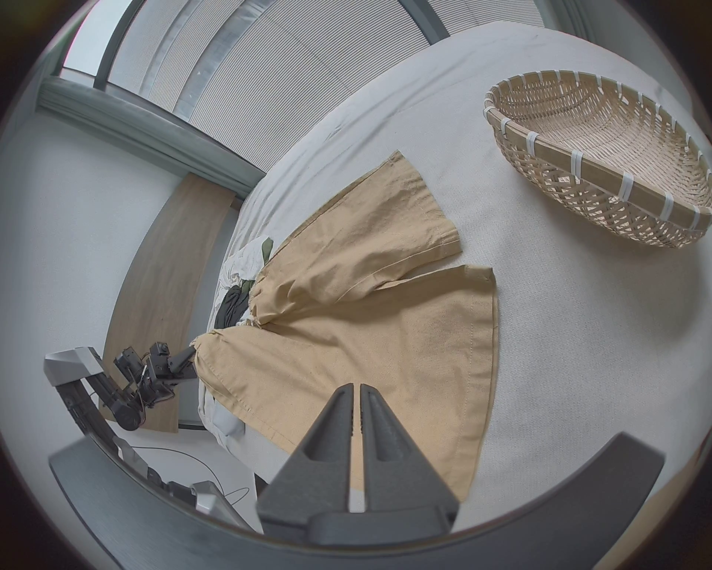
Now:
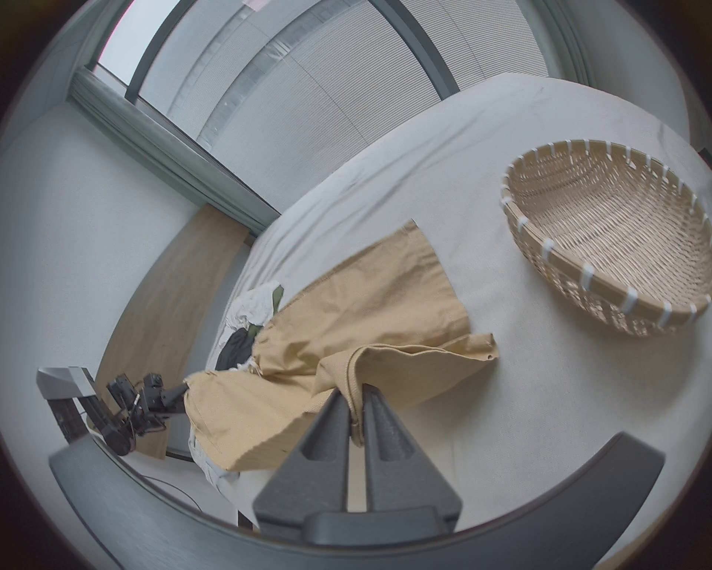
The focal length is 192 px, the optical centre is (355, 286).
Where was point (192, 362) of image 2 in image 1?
[192, 330]
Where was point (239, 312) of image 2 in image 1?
[231, 271]
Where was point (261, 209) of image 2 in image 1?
[245, 171]
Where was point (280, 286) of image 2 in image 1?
[269, 239]
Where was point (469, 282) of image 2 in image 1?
[458, 201]
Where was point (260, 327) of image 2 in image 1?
[253, 281]
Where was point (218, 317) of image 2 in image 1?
[212, 283]
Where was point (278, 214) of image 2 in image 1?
[264, 173]
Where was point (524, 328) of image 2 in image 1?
[518, 240]
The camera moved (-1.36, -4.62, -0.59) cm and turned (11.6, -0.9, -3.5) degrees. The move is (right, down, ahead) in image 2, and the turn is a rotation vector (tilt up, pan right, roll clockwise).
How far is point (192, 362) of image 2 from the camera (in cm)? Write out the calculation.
Match in image 1: (192, 330)
Lens distortion: too large to triangulate
Depth ≈ 73.4 cm
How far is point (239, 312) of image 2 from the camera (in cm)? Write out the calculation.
Match in image 1: (231, 271)
Lens distortion: too large to triangulate
Depth ≈ 59.6 cm
